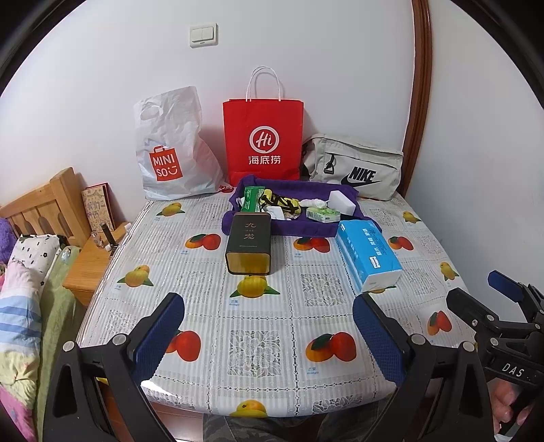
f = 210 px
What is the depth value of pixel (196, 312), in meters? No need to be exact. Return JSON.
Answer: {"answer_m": 0.33}
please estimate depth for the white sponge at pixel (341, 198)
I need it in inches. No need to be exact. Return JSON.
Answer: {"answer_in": 20}
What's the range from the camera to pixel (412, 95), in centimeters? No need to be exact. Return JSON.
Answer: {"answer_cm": 55}
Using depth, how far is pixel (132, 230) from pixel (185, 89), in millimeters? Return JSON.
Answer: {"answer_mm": 391}
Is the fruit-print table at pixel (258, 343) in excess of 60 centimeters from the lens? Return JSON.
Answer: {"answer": false}
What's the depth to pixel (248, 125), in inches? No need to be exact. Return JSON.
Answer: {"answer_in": 21}
